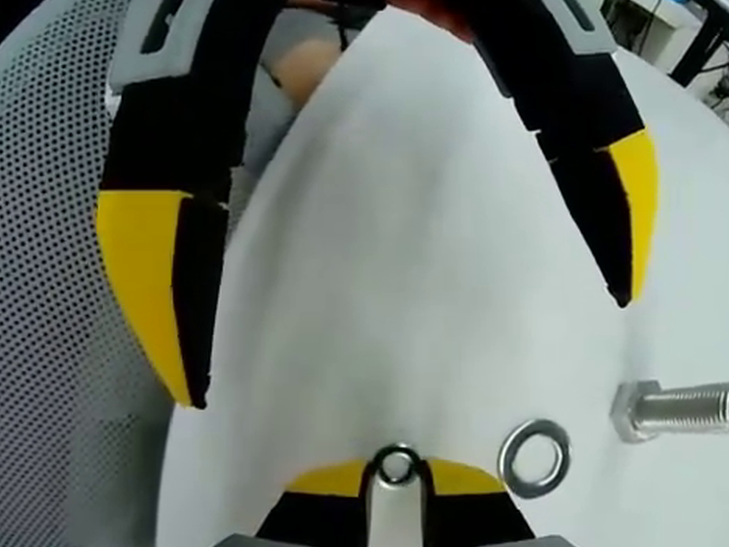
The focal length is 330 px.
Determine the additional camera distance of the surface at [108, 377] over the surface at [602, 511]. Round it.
Approx. 4 centimeters
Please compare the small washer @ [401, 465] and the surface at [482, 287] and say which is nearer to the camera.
The small washer @ [401, 465]
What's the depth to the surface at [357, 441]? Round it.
Approx. 12 centimeters
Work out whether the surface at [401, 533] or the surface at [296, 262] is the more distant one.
The surface at [296, 262]
